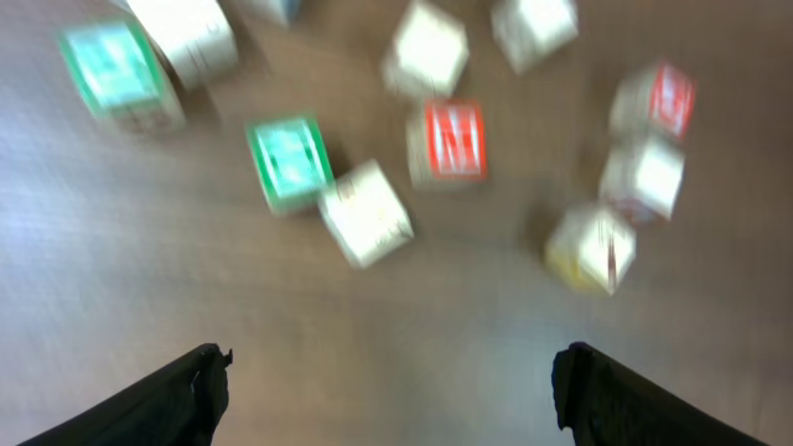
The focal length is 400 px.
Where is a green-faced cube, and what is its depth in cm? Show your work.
Position in the image: (288, 146)
Opposite edges: (259, 172), (325, 152)
Size in pixels = √((325 - 259)² + (172 - 152)²) = 69 px
Physical size ≈ 3.0 cm
Distance from the camera = focal length × physical size / size in pixels = 400 × 3.0 / 69 = 17.4 cm
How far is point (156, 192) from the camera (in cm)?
18.6
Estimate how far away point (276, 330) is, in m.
0.194
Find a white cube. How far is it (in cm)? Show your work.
Position in the image: (425, 61)
Opposite edges: (394, 40), (462, 69)
Size in pixels = √((462 - 394)² + (69 - 40)²) = 74 px
Physical size ≈ 3.7 cm
Distance from the camera = focal length × physical size / size in pixels = 400 × 3.7 / 74 = 20.0 cm
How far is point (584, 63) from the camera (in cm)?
26.1
